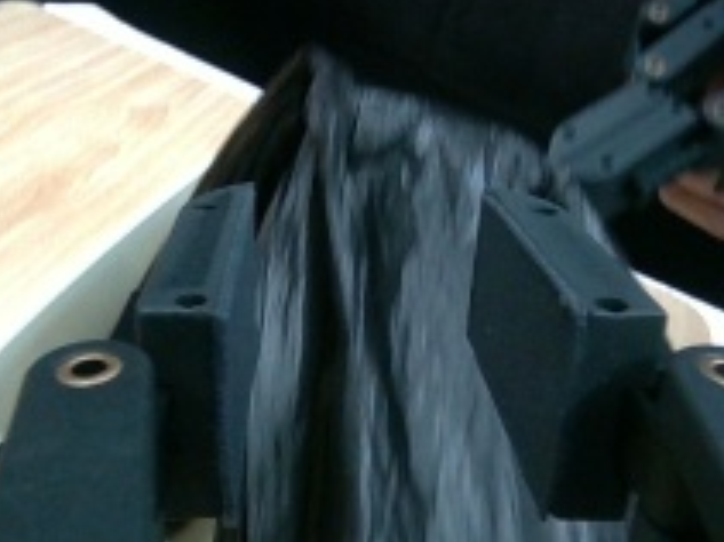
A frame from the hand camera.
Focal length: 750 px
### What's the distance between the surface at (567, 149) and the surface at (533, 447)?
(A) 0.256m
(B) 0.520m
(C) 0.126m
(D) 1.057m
C

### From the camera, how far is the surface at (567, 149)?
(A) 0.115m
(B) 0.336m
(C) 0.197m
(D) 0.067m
C

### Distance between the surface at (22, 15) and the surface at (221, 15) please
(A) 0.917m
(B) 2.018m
A

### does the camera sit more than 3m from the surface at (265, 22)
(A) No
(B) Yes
A

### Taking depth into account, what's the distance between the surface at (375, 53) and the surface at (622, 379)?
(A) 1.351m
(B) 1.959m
A

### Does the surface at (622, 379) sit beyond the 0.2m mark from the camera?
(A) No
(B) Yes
A

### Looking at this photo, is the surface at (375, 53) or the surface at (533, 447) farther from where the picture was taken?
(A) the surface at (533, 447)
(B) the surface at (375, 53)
B

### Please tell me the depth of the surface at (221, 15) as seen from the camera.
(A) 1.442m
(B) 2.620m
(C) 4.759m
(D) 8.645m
A

